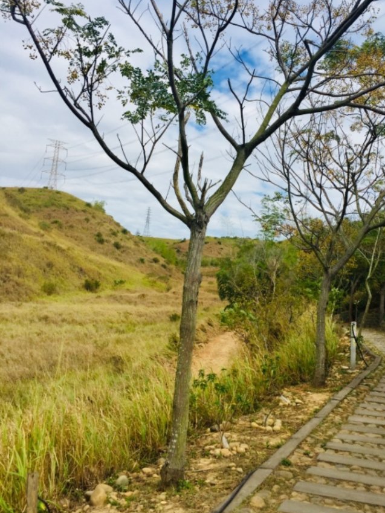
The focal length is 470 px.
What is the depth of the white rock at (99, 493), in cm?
387.5
